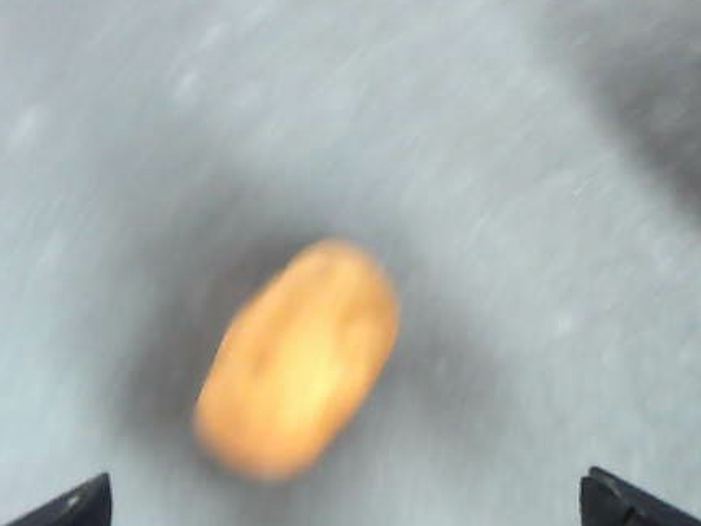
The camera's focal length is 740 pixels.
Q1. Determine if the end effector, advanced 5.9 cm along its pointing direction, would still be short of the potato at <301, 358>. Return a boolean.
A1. True

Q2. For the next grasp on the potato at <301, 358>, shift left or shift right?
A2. Left

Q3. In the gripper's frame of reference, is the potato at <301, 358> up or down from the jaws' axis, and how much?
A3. Down: 2.9 cm

